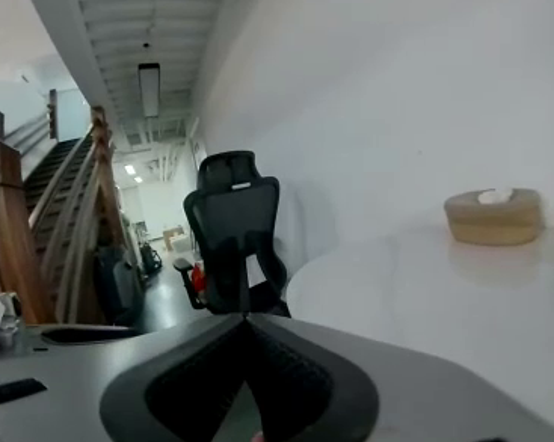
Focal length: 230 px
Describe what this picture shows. A wide-angle indoor view shows a white table beside a white wall, a black mesh office chair, a staircase with wooden posts on the left, and a dark gripper in the foreground.
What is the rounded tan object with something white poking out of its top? It looks like a tissue box.
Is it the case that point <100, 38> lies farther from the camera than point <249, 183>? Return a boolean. true
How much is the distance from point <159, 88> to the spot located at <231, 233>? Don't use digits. one hundred ninety-seven centimetres
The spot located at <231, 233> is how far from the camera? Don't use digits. one hundred eleven centimetres
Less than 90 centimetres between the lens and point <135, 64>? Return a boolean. false
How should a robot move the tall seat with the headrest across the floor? Push it gently by the backrest.
